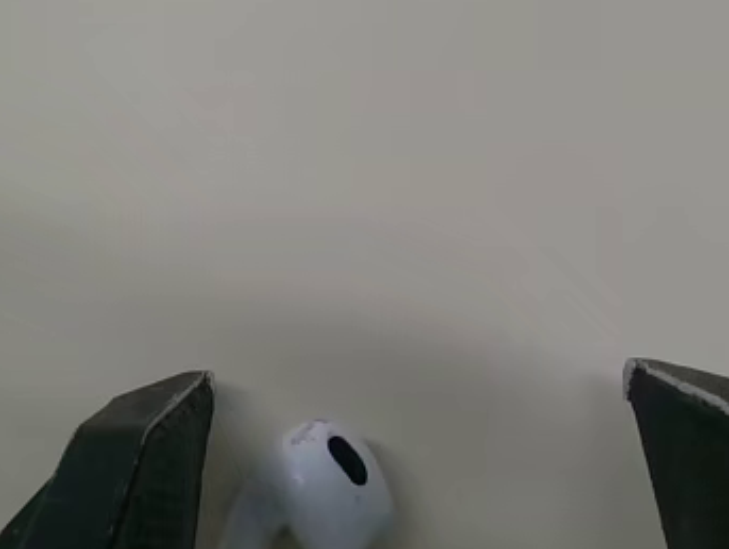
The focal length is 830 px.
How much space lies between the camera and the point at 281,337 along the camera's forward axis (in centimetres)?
11.5

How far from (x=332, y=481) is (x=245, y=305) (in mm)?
29

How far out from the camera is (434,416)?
112 millimetres

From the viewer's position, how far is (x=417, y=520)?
10.5 centimetres

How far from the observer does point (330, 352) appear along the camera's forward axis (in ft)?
0.377

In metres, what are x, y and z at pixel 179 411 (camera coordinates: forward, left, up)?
(0.090, 0.020, -0.015)

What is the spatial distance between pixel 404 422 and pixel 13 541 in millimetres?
58

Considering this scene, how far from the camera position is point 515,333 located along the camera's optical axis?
12.1 cm

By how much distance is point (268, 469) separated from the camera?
0.341 feet

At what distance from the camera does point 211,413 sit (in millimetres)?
106

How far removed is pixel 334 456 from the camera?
0.104 meters

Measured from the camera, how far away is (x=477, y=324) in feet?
0.396

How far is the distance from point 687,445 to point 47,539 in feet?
0.209

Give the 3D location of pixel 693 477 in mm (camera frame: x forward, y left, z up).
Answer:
(85, -34, -21)

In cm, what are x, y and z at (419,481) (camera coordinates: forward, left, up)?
(10.7, -0.7, -2.7)
